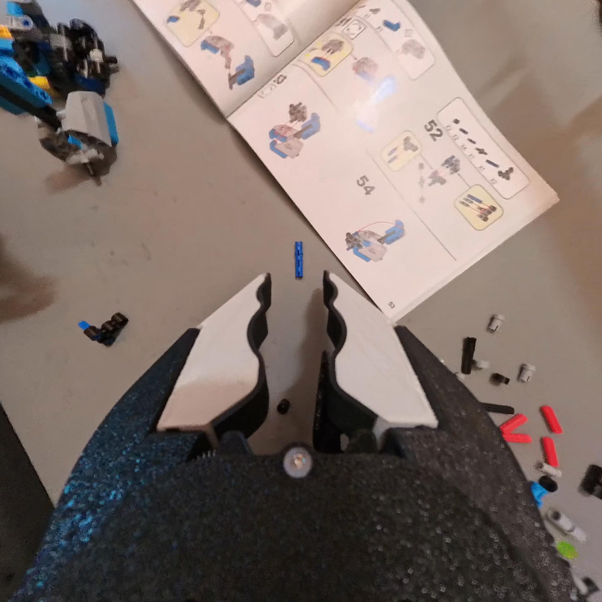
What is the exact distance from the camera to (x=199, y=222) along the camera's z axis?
185 mm

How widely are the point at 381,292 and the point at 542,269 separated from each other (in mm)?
98

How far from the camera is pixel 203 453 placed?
0.06 meters

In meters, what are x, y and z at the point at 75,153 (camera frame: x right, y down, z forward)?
(-0.162, -0.106, 0.182)

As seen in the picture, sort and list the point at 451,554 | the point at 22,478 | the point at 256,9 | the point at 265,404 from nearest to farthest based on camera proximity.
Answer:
the point at 451,554 → the point at 265,404 → the point at 256,9 → the point at 22,478

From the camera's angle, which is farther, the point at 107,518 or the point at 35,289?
the point at 35,289

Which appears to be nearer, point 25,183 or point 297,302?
point 297,302

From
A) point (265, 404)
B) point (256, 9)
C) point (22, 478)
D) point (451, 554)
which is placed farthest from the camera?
point (22, 478)

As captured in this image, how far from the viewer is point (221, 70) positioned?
16.7cm

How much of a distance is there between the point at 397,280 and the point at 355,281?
0.03m

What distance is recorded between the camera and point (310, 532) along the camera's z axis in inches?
1.67

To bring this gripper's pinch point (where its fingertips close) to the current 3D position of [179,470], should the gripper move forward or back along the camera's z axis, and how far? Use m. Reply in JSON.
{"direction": "back", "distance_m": 0.102}

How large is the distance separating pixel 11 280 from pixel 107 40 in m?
0.20

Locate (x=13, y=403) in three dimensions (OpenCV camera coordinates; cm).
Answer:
(-22.9, 8.2, 20.1)

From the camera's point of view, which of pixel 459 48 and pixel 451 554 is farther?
pixel 459 48

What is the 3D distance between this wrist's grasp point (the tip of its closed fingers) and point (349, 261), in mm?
39

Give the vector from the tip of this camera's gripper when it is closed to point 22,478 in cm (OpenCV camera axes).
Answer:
(-20.8, 14.8, 3.7)

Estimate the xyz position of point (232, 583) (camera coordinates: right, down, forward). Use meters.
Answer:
(-0.010, 0.042, 0.038)

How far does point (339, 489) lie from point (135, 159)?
24.3cm

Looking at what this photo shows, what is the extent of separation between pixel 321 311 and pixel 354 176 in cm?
9.2

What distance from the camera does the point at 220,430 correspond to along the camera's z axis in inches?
2.50

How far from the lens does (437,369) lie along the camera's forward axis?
0.252 ft

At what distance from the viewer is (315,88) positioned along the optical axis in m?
0.16

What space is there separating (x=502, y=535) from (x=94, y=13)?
363 millimetres

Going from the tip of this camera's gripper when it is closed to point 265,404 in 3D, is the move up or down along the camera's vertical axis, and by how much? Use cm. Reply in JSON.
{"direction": "down", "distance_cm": 4.6}

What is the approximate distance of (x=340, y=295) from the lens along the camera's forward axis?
11.2 centimetres

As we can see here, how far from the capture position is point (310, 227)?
0.576 ft
